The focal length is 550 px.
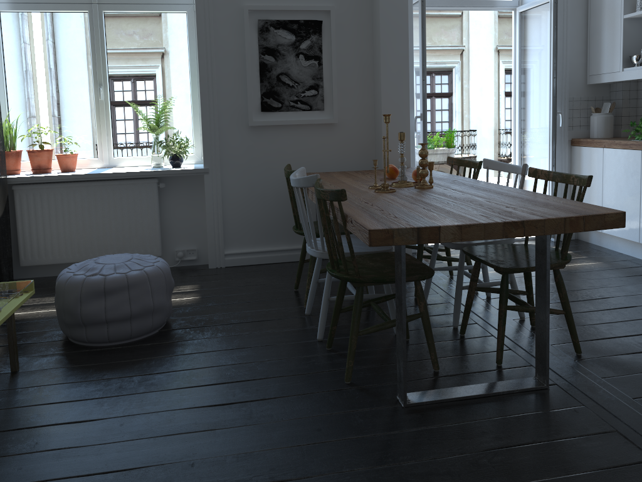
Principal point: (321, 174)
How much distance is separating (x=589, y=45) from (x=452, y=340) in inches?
123

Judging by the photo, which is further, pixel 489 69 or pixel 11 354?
pixel 489 69

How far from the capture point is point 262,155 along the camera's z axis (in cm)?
424

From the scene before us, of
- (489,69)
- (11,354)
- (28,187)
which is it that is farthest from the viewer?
(489,69)

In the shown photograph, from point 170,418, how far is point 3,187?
2.50m

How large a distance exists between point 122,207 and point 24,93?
1246mm

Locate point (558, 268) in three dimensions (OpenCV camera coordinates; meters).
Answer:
(1.08, 0.43, 2.50)

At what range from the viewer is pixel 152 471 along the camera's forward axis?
177 cm

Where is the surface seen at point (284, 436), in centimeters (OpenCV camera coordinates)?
(-13, 92, 194)

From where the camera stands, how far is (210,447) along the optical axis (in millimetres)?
1888

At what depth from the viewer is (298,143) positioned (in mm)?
4282

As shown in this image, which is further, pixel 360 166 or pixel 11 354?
pixel 360 166

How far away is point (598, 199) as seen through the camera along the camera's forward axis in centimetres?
442

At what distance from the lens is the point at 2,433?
2.02 metres

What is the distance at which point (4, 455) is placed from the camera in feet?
6.17

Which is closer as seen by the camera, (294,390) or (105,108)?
(294,390)

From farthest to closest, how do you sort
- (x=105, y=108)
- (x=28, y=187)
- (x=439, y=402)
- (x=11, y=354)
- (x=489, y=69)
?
(x=489, y=69)
(x=105, y=108)
(x=28, y=187)
(x=11, y=354)
(x=439, y=402)

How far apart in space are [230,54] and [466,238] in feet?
8.86

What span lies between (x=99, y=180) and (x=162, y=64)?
108 centimetres

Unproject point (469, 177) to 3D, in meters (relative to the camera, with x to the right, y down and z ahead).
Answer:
(0.96, 0.01, 3.58)

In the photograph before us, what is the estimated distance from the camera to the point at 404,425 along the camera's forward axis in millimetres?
1986

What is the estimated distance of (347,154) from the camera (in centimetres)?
436

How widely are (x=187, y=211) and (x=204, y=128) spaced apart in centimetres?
67
